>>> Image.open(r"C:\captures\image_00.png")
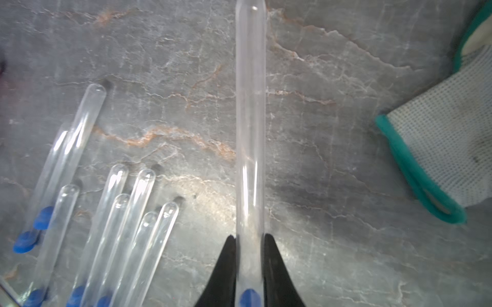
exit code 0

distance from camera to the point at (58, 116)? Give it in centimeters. Approximately 18.4 cm
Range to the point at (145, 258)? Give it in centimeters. Approximately 16.6 cm
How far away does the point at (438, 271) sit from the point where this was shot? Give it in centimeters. Approximately 11.1 cm
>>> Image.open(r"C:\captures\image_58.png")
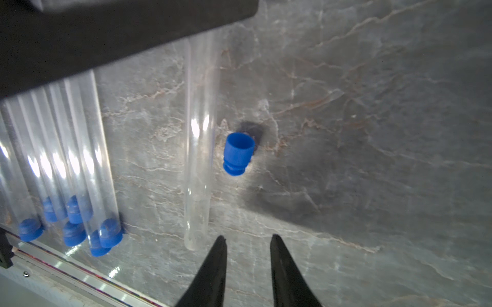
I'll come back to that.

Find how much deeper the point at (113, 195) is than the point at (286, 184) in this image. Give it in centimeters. Approximately 4.1 cm
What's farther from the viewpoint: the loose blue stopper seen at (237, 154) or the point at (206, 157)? The point at (206, 157)
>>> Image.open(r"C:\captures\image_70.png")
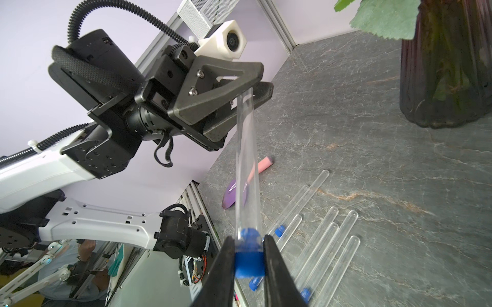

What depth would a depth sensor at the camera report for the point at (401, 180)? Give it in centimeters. Approximately 26.8 cm
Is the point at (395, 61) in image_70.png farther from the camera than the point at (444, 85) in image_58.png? Yes
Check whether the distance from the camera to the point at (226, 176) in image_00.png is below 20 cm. Yes
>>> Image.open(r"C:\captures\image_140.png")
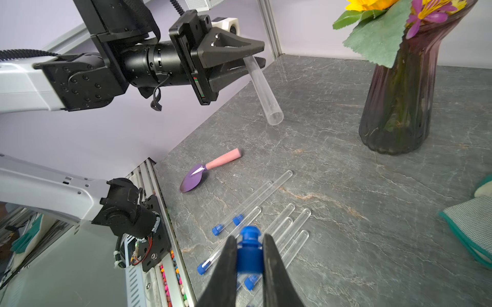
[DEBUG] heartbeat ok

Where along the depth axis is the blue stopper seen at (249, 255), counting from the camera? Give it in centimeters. Approximately 7.9 cm
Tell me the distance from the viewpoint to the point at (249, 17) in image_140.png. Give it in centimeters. Approximately 68.4 cm
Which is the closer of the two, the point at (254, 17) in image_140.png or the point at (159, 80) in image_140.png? The point at (159, 80) in image_140.png
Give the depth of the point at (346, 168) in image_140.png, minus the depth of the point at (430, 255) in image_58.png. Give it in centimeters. 24.9 cm
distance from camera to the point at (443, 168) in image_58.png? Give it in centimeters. Approximately 8.0 cm
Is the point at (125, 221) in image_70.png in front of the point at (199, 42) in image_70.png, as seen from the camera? No
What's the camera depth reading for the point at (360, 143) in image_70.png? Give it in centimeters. Approximately 33.9 cm
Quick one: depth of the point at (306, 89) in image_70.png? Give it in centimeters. Approximately 53.8 cm
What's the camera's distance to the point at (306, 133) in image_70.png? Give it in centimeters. Approximately 44.6 cm
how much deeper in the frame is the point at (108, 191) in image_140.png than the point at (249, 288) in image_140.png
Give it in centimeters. Approximately 7.9 cm
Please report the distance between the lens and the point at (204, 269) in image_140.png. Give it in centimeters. Approximately 32.5 cm
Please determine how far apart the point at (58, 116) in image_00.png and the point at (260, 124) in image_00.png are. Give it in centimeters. Approximately 21.9 cm
